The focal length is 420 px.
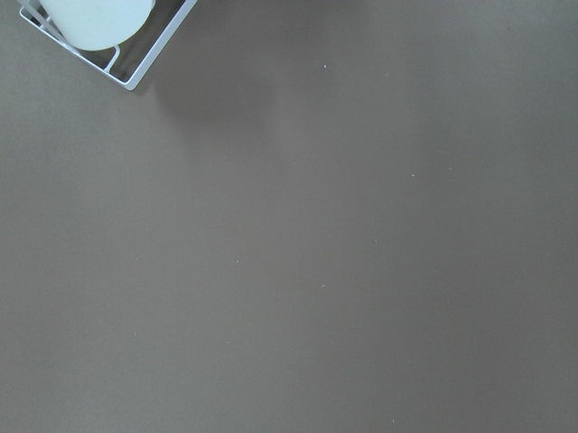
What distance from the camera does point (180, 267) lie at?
1.270 ft

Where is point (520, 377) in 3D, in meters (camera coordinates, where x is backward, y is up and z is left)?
(-0.374, -0.142, -0.207)

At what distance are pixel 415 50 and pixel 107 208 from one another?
0.330 m

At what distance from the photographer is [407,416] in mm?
371

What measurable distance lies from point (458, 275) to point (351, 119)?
0.175 m

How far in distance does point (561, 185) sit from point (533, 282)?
9.5 centimetres

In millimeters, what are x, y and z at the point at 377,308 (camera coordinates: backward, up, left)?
(-381, -81, -80)

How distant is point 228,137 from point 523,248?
29.3 centimetres

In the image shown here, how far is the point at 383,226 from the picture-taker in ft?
1.276

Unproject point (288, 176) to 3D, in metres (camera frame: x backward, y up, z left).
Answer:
(-0.395, 0.040, 0.001)

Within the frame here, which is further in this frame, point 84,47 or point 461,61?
point 461,61

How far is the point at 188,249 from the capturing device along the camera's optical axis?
38.9cm

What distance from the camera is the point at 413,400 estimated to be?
0.373 meters

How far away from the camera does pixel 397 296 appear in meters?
0.382

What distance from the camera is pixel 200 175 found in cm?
39.6

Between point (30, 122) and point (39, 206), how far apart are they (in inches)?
3.26

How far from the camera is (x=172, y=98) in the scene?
0.404 m

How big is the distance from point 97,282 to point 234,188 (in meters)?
0.153

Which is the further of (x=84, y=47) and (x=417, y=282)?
(x=417, y=282)

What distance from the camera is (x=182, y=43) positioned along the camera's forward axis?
409 millimetres

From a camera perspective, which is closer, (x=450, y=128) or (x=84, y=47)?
(x=84, y=47)
